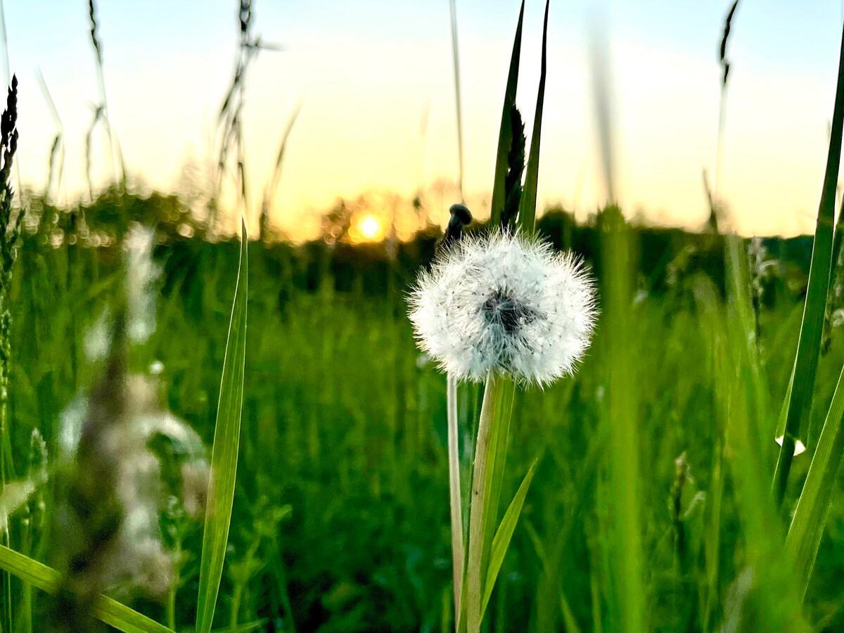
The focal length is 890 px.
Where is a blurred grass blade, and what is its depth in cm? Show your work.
Location: (506, 536)
Edges: (480, 615), (534, 460)
Apparent size = sqrt((534 - 480)**2 + (615 - 460)**2) = 164 px
Actual size ~ 3.9 cm
Depth = focal length * actual size / apparent size = 890 * 3.9 / 164 = 21.2 cm
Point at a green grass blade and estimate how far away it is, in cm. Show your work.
Location: (496, 465)
Edges: (482, 585), (506, 379)
Apparent size = sqrt((506 - 482)**2 + (585 - 379)**2) = 207 px
Actual size ~ 4.7 cm
Depth = focal length * actual size / apparent size = 890 * 4.7 / 207 = 20.2 cm
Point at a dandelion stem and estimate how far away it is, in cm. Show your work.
Location: (455, 489)
Edges: (451, 374), (458, 617)
Apparent size = sqrt((458 - 451)**2 + (617 - 374)**2) = 243 px
Actual size ~ 6.0 cm
Depth = focal length * actual size / apparent size = 890 * 6.0 / 243 = 22.0 cm
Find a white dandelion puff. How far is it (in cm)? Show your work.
Location: (505, 309)
Edges: (410, 302), (594, 316)
Apparent size = sqrt((594 - 410)**2 + (316 - 302)**2) = 185 px
Actual size ~ 4.7 cm
Depth = focal length * actual size / apparent size = 890 * 4.7 / 185 = 22.6 cm
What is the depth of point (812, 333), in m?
0.20
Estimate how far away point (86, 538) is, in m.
0.11
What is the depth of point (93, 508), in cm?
10.9
